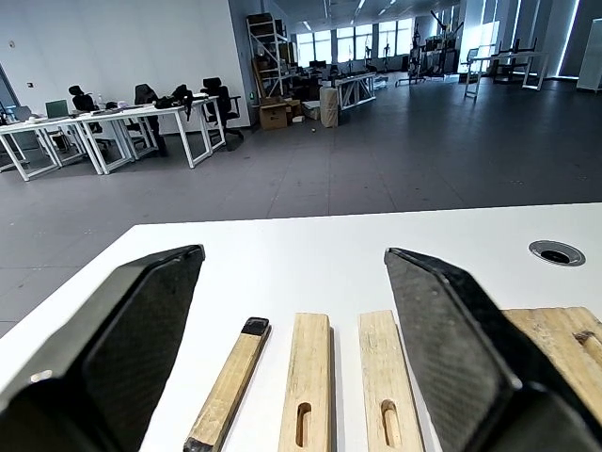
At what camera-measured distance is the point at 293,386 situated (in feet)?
0.78

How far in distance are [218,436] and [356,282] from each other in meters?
0.22

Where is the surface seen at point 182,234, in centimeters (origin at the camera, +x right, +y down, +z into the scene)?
(-22.4, -1.2, 53.3)

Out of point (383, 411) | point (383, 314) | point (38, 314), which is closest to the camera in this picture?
point (383, 411)

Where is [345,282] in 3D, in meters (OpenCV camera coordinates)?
(0.057, 0.054, 0.372)

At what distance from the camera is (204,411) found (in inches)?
9.37

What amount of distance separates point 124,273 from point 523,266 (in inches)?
17.20

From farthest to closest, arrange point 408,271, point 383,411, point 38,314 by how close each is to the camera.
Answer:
point 38,314, point 383,411, point 408,271

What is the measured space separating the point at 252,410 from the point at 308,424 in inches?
2.28

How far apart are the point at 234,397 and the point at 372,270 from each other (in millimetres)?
229

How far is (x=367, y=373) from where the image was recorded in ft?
0.79

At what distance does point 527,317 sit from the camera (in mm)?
263

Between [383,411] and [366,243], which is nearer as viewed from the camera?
[383,411]

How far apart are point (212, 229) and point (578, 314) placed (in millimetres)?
516

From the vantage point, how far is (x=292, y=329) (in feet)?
1.04

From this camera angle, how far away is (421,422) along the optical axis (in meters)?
0.22

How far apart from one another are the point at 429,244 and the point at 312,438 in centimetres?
31.5

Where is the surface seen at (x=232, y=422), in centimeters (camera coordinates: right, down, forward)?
(-5.8, 15.2, 23.9)

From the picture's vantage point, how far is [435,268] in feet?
0.23

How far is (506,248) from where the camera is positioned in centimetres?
39.5

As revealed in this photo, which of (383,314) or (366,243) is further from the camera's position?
(366,243)

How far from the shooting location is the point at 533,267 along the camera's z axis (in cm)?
35.6

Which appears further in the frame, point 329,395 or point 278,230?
point 278,230
